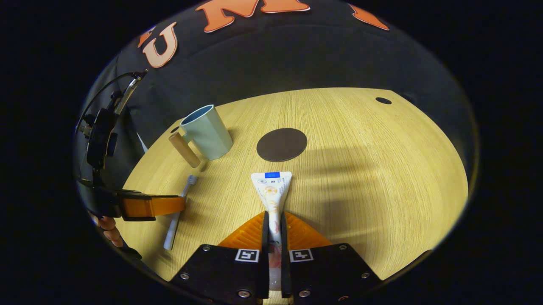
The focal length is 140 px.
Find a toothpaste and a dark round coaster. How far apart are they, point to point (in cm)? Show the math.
Toothpaste: pixel (272, 182), depth ≈ 15.4 cm
Dark round coaster: pixel (281, 144), depth ≈ 22.0 cm
Gap in the image plane ≈ 5.9 cm
Depth gap = 22.0 − 15.4 = 6.6 cm
Distance = √(gap in the image plane² + depth gap²) = √(5.9² + 6.6²) = 8.9 cm
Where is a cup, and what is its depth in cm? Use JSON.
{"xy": [202, 126], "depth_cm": 18.9}
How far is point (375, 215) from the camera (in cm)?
10.2
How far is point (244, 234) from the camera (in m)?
0.091
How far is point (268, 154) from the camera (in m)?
0.210
